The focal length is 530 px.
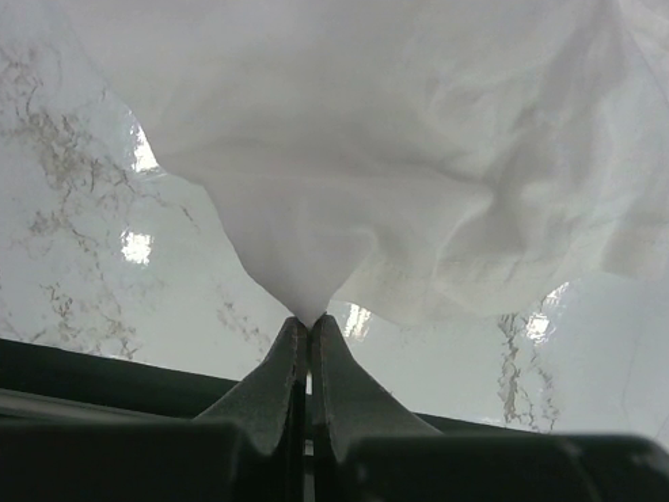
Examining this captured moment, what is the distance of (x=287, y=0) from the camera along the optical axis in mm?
155

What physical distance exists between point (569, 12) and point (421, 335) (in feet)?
0.391

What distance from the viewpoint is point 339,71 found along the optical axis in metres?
0.164

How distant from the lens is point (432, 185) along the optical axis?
0.180 m

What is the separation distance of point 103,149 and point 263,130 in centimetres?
5.2

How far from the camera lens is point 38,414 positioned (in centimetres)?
20.9

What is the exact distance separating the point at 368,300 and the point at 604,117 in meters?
0.099

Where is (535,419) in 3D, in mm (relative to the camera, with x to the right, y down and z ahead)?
(86, 73, 229)

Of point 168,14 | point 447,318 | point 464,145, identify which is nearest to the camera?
point 168,14

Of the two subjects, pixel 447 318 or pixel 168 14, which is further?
pixel 447 318

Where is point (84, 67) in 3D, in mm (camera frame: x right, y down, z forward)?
(-76, -56, 159)

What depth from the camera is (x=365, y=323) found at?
0.202 meters

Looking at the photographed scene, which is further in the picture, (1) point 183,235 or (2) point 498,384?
(2) point 498,384

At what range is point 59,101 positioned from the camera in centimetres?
16.1

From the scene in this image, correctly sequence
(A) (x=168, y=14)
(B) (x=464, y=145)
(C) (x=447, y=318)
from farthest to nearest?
(C) (x=447, y=318)
(B) (x=464, y=145)
(A) (x=168, y=14)

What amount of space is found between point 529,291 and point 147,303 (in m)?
0.141

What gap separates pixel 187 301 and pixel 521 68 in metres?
0.137

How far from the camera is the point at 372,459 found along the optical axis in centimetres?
3.3

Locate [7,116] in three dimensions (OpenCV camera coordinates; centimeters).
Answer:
(-10.2, -4.2, 16.2)

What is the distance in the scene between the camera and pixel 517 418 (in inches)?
8.96

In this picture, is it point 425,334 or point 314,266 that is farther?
point 425,334

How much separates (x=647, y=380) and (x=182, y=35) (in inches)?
8.83

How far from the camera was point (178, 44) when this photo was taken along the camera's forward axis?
15.6 centimetres
